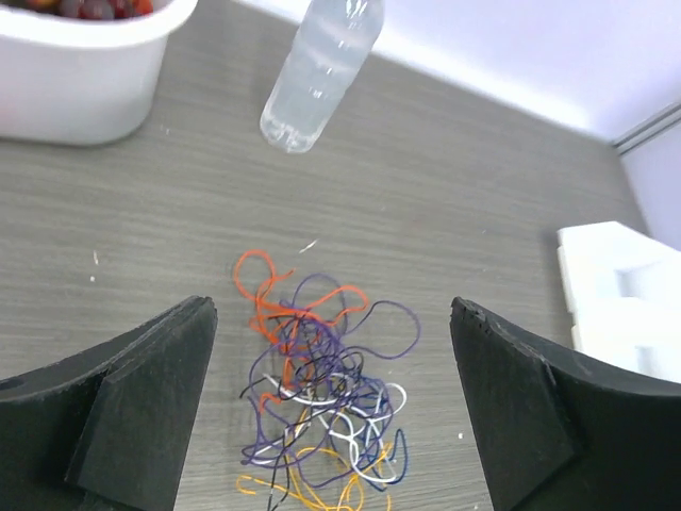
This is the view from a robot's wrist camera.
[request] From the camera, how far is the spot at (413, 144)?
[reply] It's 55.2 cm away.
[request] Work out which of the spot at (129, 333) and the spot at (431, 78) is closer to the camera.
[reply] The spot at (129, 333) is nearer.
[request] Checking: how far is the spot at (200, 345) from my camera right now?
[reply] Looks like 13.4 cm.
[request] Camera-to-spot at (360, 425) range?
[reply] It's roughly 36.7 cm from the lens.
